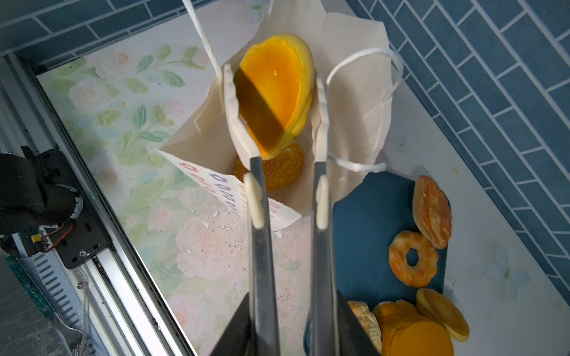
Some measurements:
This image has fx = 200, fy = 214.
- Which side edge of the image, right or left, would the oval loaf reach if pushed sideways along the longest route out?
- left
- If a caption for this image read 'the oval loaf is on the right, the thick round cake is on the left', would the caption contain an error?
- no
- If the camera may only move in a straight line, which of the oval loaf or the thick round cake is the shorter trip to bump?
- the thick round cake
- Of the thick round cake and the oval loaf, is the oval loaf the one that isn't nearer the camera?
- yes
